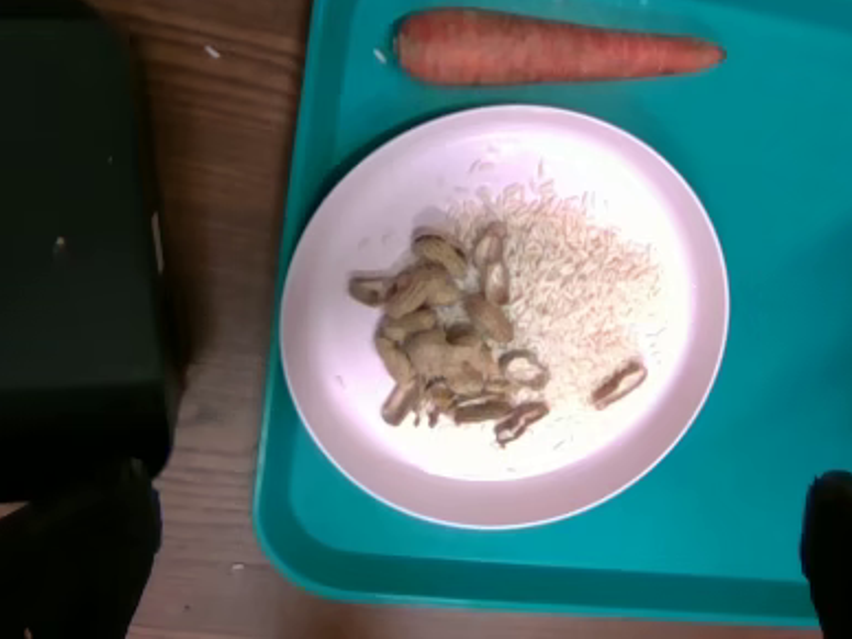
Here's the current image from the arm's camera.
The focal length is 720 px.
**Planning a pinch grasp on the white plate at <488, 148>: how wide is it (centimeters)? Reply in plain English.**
The width across the white plate at <488, 148> works out to 18.7 centimetres.

